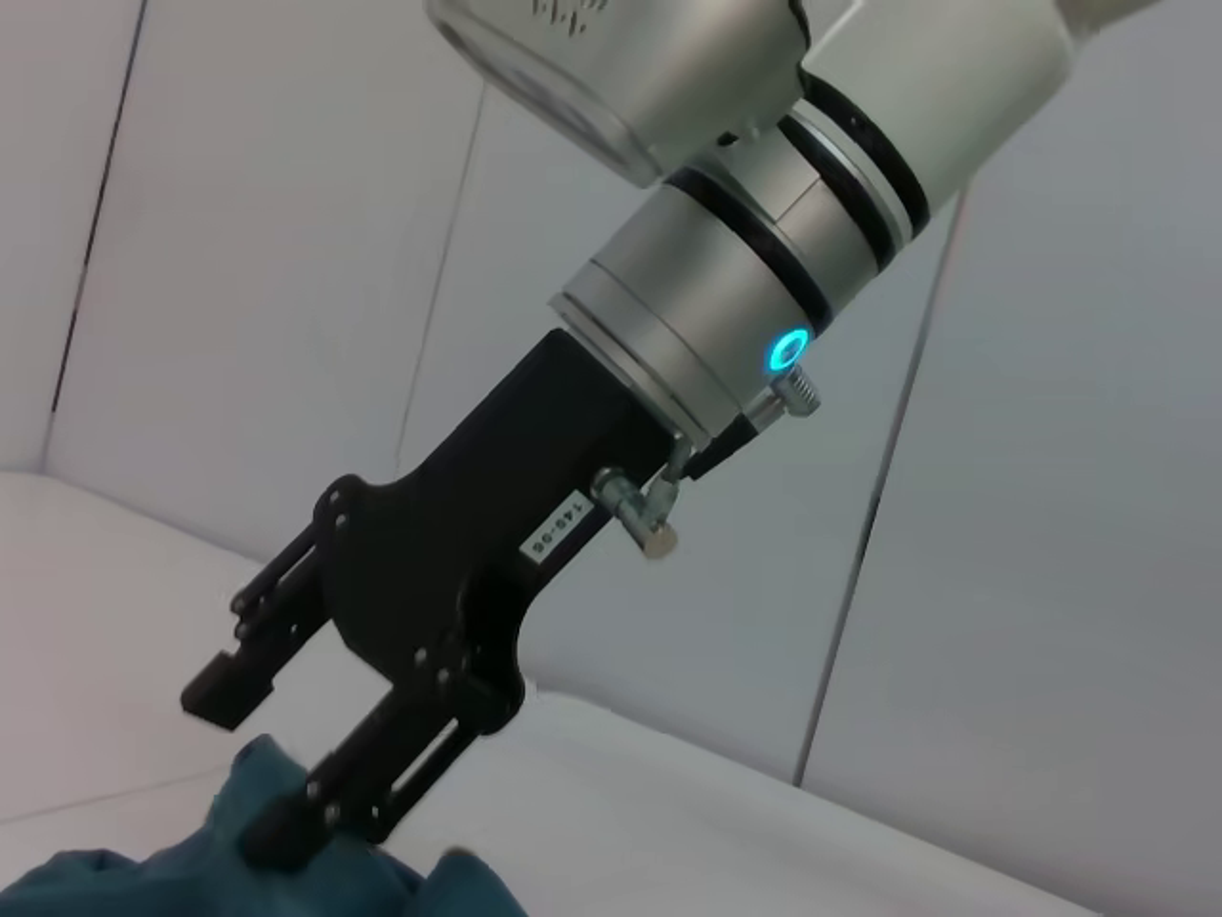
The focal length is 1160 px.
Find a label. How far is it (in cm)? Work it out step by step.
Position in the image: (566, 516)
Opposite edges: (529, 557), (585, 497)
Span in pixels = sqrt((585 - 529)^2 + (557 - 497)^2) = 82 px
Actual span: about 2.1 cm
Distance = focal length * actual span / span in pixels = 1160 * 2.1 / 82 = 29.7 cm
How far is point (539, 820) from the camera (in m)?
0.602
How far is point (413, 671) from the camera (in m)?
0.291
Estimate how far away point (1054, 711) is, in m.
0.701
